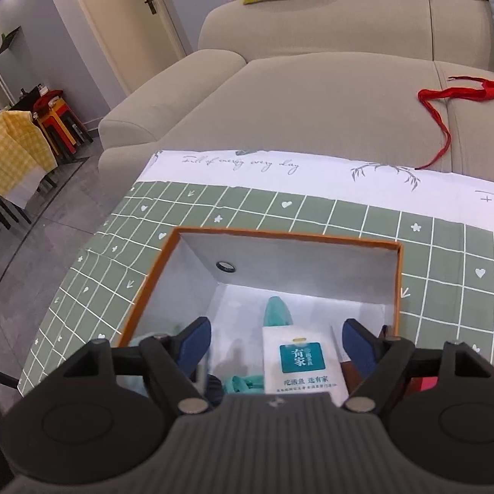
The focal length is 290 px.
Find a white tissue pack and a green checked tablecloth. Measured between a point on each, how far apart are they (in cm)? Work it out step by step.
White tissue pack: pixel (301, 361), depth ≈ 23.4 cm
Green checked tablecloth: pixel (472, 285), depth ≈ 27.3 cm
Offset in the image plane ≈ 21.2 cm
Depth offset = 27.3 − 23.4 = 3.9 cm
Total distance = √(offset in the image plane² + depth offset²) = √(21.2² + 3.9²) = 21.6 cm
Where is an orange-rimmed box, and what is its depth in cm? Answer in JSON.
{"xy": [282, 237], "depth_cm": 23.5}
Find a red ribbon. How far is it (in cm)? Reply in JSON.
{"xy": [483, 89], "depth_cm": 42.8}
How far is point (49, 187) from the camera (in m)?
1.741
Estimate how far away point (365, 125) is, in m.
0.487
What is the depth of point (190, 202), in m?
0.463
